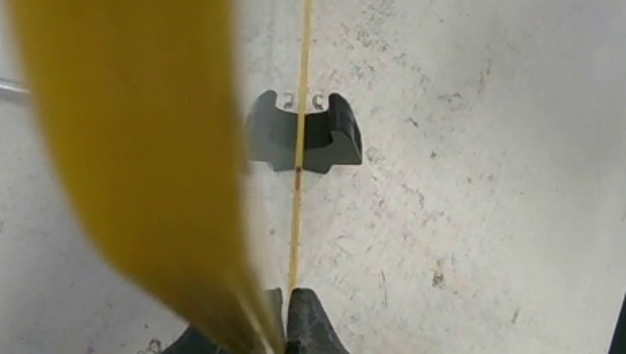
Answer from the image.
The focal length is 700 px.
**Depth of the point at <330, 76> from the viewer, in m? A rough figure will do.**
0.27 m.

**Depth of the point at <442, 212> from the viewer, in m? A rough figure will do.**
0.28 m.

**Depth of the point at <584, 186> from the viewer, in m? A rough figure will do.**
0.33 m.

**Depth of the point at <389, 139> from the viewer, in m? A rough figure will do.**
0.28 m.

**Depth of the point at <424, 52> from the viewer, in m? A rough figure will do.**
0.30 m.

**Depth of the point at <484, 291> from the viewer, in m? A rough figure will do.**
0.28 m.

